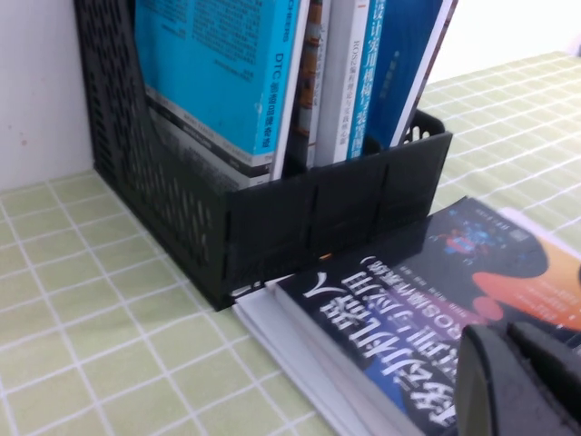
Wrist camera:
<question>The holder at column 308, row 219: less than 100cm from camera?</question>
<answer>Yep</answer>
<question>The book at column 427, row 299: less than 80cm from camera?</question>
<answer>Yep</answer>
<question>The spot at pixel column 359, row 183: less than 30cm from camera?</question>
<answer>Nope</answer>
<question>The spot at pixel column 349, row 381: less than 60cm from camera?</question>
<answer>Yep</answer>
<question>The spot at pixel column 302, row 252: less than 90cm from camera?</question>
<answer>Yep</answer>
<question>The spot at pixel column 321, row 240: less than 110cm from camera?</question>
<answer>Yep</answer>
